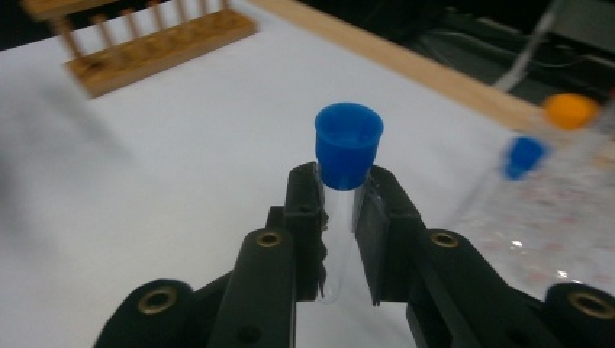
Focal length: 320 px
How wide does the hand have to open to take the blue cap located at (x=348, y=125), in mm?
Close to 14 millimeters.
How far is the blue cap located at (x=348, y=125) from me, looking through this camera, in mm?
Roughly 75 millimeters.
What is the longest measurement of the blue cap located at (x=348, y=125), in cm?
Roughly 2.1 centimeters.
